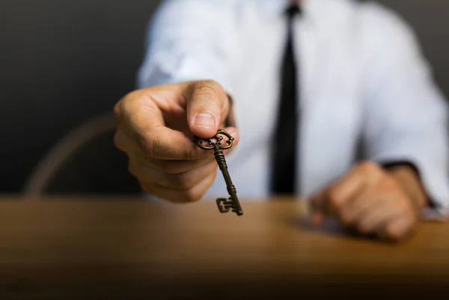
What's the depth of the black necktie in this frame? (Unit: feet)
4.4 feet, roughly.
